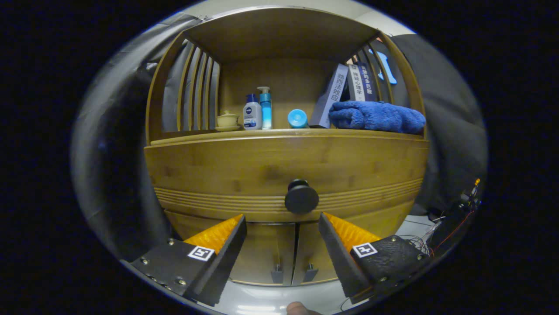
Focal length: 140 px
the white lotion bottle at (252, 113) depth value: 41.2cm
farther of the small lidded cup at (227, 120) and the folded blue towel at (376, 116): the small lidded cup
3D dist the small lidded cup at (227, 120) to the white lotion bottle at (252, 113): 8.3cm
